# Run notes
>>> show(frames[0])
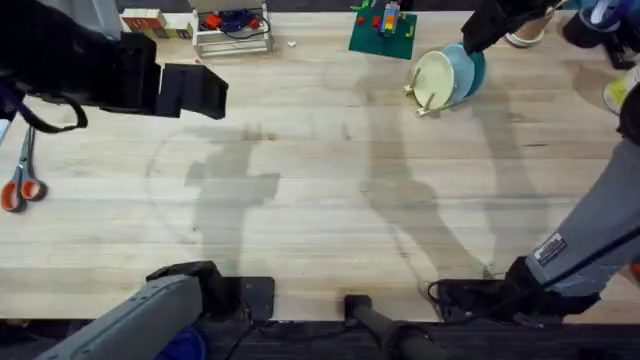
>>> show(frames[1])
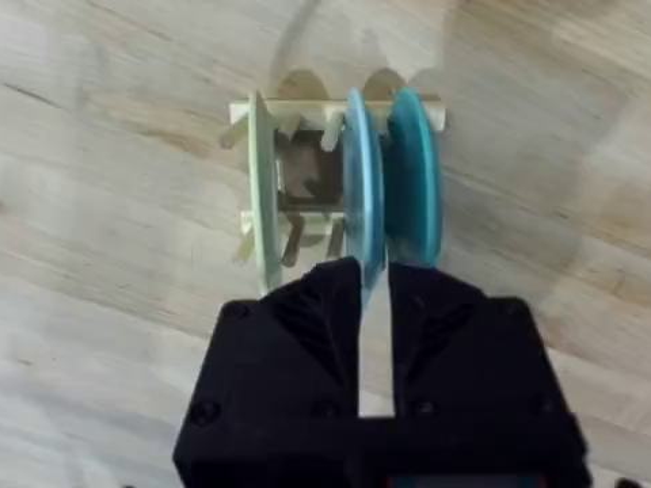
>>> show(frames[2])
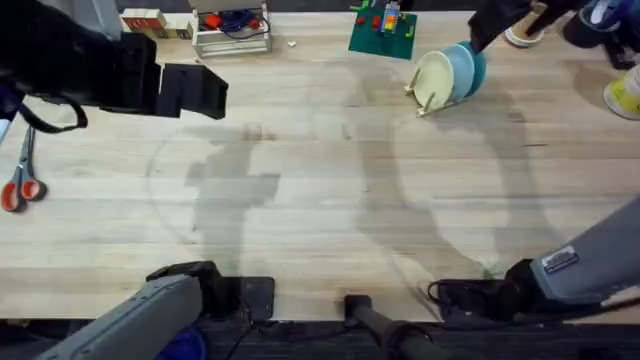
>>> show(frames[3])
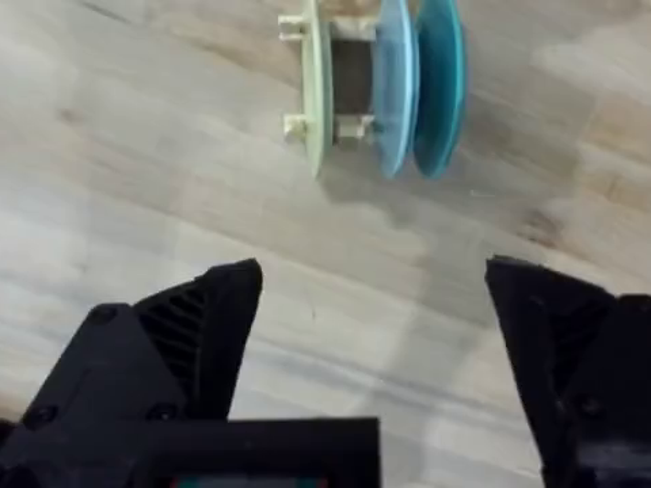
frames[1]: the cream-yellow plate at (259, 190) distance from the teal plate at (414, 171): 7 centimetres
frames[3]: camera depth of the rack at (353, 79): 36 centimetres
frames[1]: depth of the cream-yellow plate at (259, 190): 21 centimetres
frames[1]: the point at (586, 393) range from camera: 37 centimetres
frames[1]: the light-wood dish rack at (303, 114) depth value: 29 centimetres
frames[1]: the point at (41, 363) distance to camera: 41 centimetres
